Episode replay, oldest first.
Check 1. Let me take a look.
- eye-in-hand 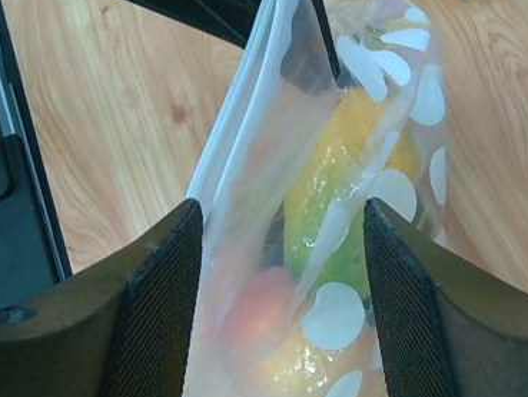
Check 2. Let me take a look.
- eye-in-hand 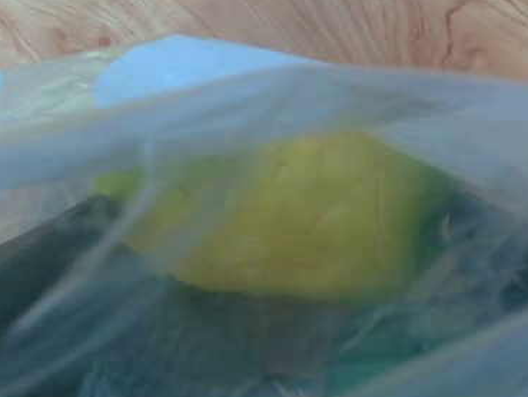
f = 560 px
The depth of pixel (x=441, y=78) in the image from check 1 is 27cm.
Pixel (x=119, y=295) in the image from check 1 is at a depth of 9cm.
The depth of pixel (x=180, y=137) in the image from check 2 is 20cm.
